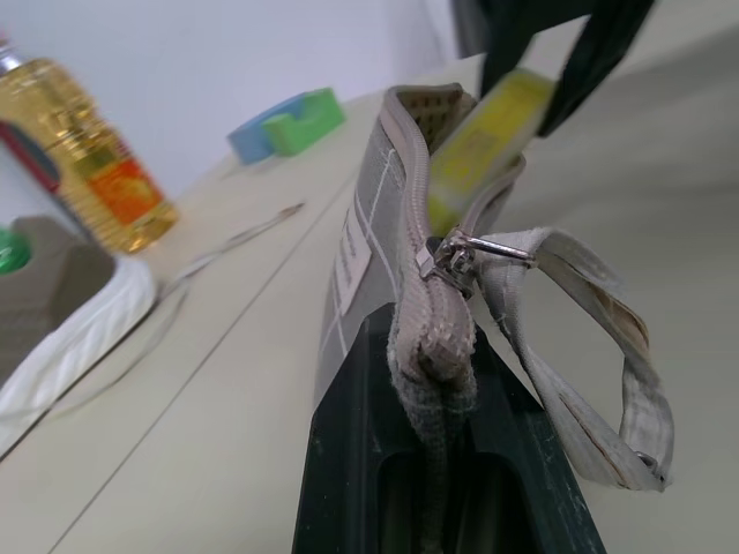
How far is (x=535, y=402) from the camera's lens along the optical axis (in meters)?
0.065

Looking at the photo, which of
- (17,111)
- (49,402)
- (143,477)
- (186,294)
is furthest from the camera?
(17,111)

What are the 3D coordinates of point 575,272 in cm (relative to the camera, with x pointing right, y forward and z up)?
(3.6, 7.9, 0.1)

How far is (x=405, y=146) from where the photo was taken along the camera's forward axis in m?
0.118

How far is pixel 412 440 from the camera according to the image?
58 mm

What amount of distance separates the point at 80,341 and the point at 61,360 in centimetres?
1.7

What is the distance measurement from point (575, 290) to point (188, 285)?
0.354 m

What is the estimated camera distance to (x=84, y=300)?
33.5 cm

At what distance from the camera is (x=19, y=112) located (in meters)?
0.460

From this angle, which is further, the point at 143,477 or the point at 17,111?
the point at 17,111

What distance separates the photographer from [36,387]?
30.3 centimetres

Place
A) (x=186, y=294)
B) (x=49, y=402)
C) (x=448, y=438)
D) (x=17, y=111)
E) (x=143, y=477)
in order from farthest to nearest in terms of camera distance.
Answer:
(x=17, y=111) > (x=186, y=294) > (x=49, y=402) > (x=143, y=477) > (x=448, y=438)

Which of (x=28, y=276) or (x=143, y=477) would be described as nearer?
(x=143, y=477)

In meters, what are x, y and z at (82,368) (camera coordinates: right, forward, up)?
(-0.207, 0.327, -0.064)

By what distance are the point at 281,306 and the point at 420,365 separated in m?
0.234

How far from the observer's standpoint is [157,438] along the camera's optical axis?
0.235 meters

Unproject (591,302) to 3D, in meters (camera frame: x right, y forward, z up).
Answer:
(0.042, 0.086, -0.004)

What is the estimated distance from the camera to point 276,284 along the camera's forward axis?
1.028 ft

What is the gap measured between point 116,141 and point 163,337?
0.309m

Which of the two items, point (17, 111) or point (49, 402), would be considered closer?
point (49, 402)

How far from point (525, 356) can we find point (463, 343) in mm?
18

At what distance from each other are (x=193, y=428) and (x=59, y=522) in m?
0.074

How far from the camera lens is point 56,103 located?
472 mm
